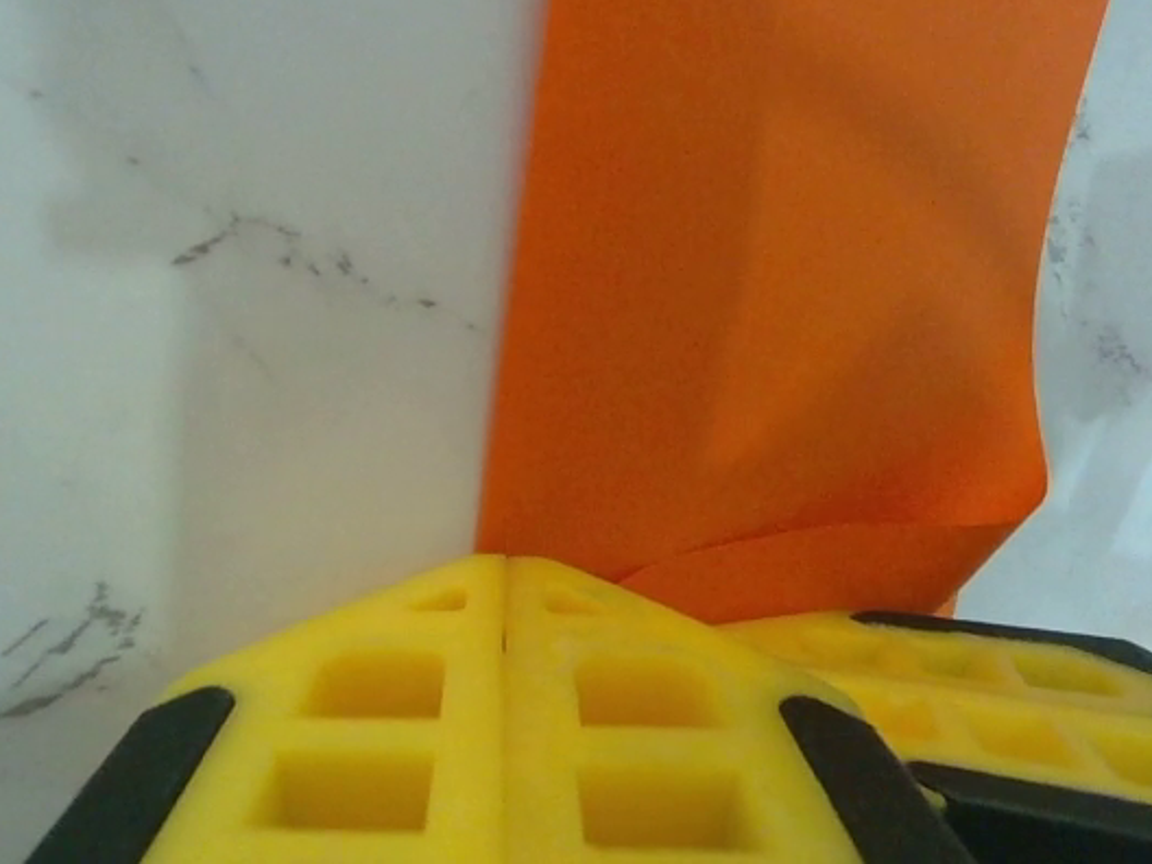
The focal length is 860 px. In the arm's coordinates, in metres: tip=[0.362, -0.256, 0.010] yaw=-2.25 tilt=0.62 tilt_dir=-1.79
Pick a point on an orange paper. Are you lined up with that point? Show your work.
Orange paper: pixel (817, 46)
Spot straight below the gripper: (505, 602)
Offset right in the picture: about 0.041 m
Offset up in the picture: about 0.061 m
Picture right, in the arm's axes = (cos(yaw), sin(yaw)) = (cos(-2.25), sin(-2.25)) = (-0.628, -0.778)
Picture up, in the arm's axes = (-sin(yaw), cos(yaw)) = (0.778, -0.628)
Move = offset right * picture right + offset up * picture up = 0.041 * (-0.628, -0.778) + 0.061 * (0.778, -0.628) = (0.022, -0.070) m
Goal = tip + move = (0.362, -0.256) + (0.022, -0.070) = (0.384, -0.326) m
Length of the move = sqrt(0.022^2 + (-0.070)^2) = 0.073 m
Lined up (within 0.02 m)? 0.073 >= 0.02, so no
